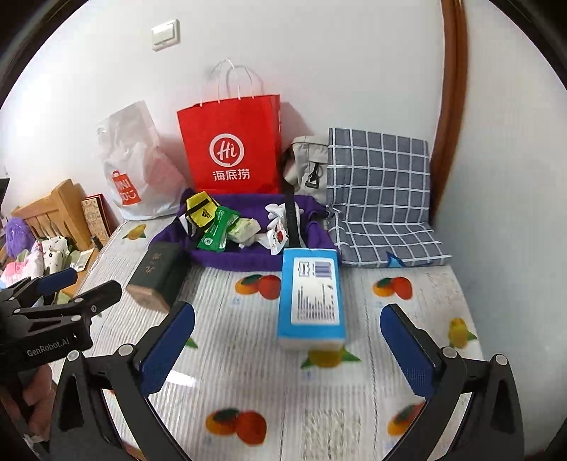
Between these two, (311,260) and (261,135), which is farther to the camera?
(261,135)

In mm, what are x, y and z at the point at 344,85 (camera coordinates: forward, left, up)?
(447, -146, 405)

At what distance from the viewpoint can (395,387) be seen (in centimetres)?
23.5

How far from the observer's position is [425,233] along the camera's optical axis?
17.32 inches

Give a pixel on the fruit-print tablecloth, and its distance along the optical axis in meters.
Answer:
[248,383], 0.253 meters

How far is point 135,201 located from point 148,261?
0.23 m

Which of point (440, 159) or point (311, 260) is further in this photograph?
point (440, 159)

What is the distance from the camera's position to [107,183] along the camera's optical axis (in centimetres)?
46.3

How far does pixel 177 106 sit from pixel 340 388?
0.74 meters

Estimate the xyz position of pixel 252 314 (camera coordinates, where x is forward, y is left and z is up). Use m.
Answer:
(0.341, 0.059, -0.120)

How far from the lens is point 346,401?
0.23 meters

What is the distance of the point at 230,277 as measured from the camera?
394 mm

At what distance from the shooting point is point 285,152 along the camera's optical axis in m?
0.55

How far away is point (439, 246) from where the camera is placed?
1.318 ft

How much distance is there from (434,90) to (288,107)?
436mm

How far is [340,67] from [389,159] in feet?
0.91

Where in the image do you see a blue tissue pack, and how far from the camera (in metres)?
(310,298), 0.294 metres

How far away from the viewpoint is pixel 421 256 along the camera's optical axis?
15.15 inches
